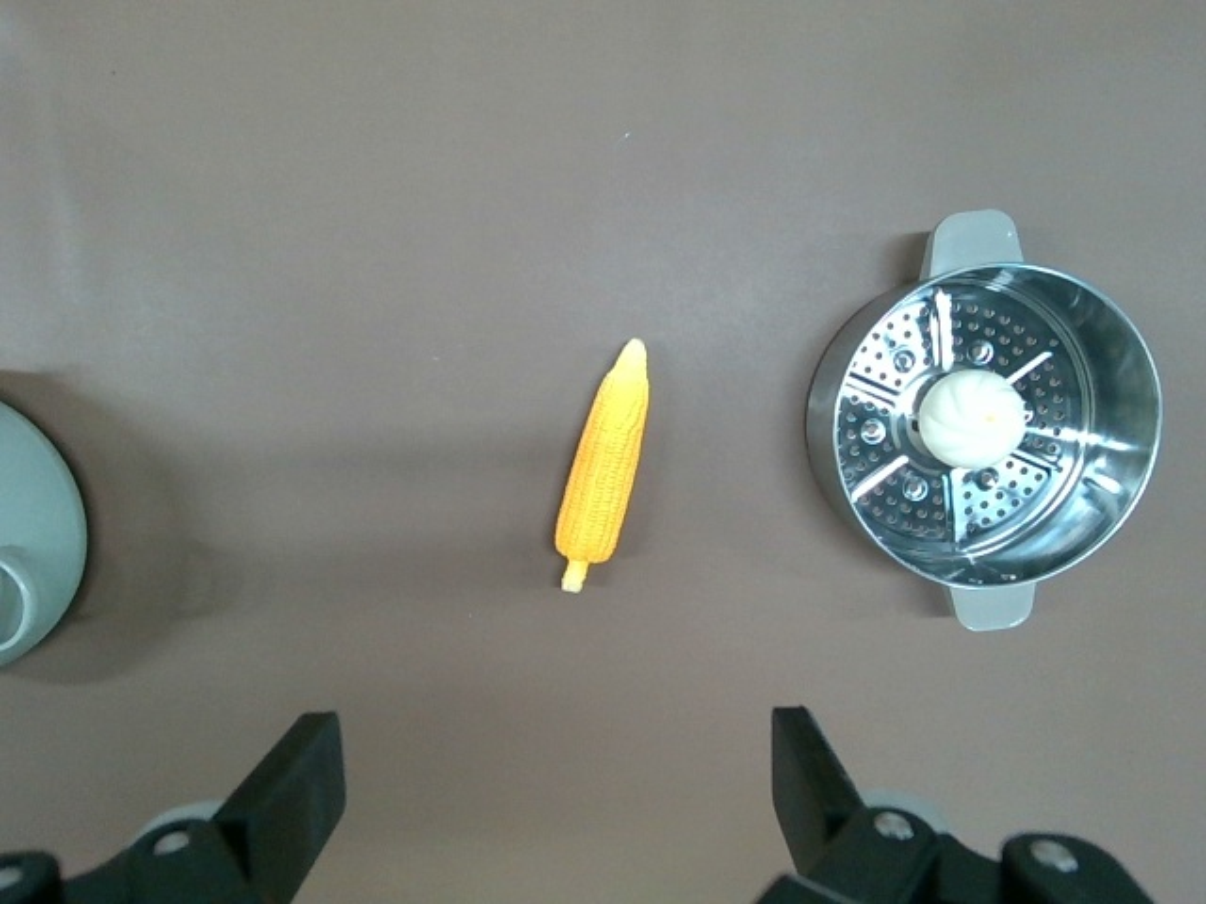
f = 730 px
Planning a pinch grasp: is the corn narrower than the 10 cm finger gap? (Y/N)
Y
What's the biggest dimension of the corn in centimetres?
21.3 cm
